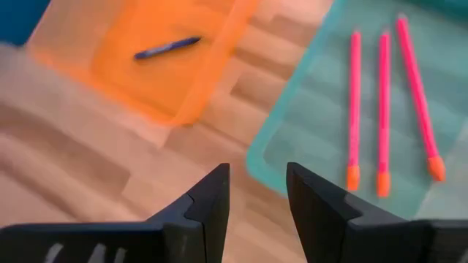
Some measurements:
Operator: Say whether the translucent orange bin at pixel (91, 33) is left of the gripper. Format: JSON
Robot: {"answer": true}
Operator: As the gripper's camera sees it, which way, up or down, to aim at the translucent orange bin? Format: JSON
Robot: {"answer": "up"}
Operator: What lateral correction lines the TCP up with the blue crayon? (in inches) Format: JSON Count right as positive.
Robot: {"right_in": -3.1}
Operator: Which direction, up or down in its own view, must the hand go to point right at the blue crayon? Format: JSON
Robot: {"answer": "up"}
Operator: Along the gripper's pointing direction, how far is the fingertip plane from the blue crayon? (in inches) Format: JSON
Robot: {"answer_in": 8.4}
